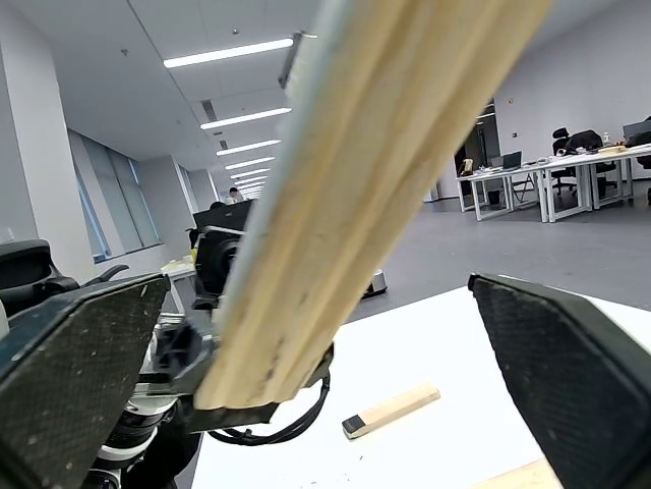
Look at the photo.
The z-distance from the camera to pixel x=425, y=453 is 33.9 cm.
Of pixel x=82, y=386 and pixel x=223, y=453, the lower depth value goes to pixel x=82, y=386.
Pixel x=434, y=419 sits 38.1 cm from the camera.
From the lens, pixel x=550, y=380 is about 6.4 cm away.
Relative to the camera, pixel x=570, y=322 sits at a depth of 6.0 cm.
